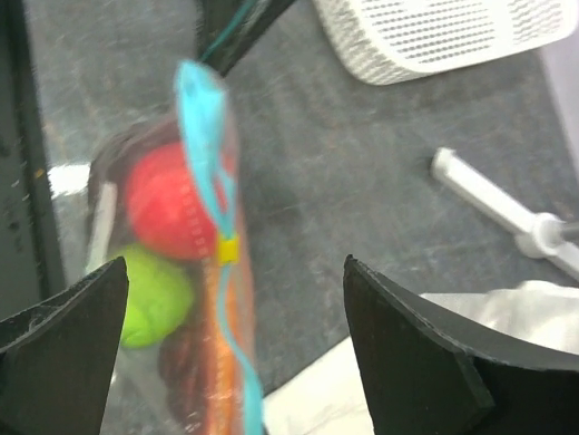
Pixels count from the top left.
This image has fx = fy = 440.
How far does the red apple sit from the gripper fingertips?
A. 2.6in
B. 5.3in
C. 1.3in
B
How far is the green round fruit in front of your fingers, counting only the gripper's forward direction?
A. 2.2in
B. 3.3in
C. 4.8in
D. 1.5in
A
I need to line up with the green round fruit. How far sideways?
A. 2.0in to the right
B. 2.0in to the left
B
